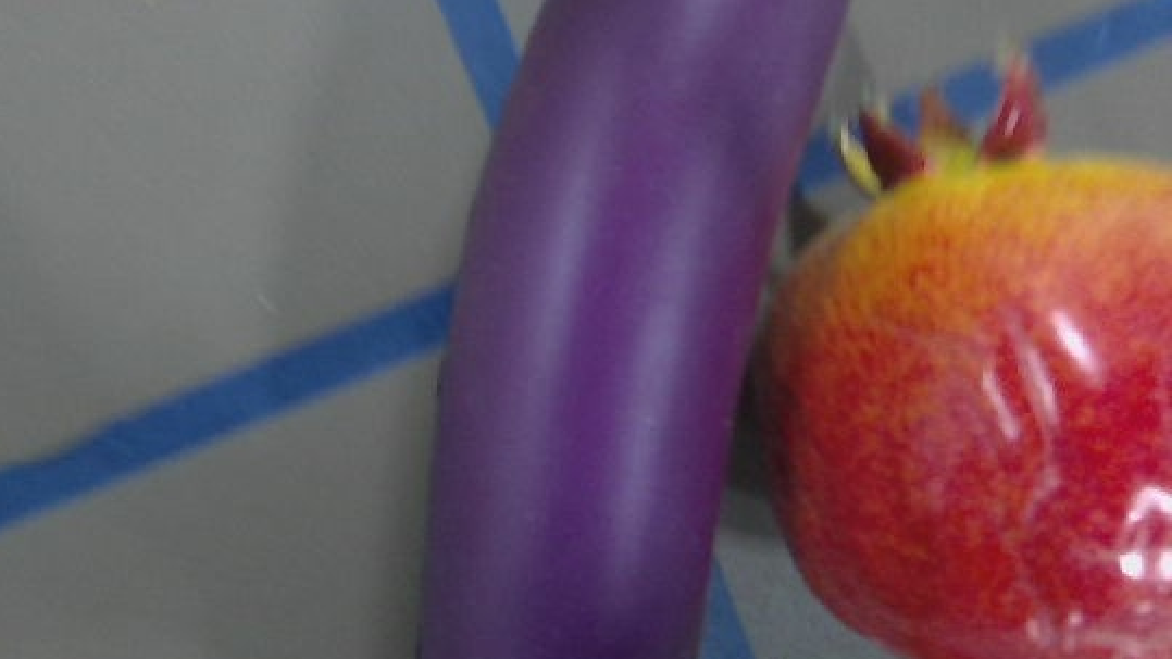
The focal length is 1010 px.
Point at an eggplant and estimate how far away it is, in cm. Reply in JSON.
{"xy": [686, 31], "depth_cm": 13.5}
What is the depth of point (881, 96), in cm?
18.7
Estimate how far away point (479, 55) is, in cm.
17.9
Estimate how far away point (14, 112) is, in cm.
17.1
